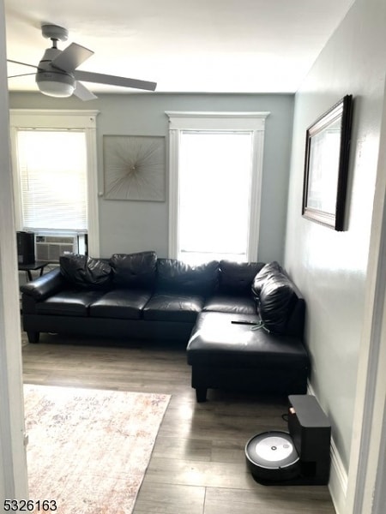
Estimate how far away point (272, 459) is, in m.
2.15
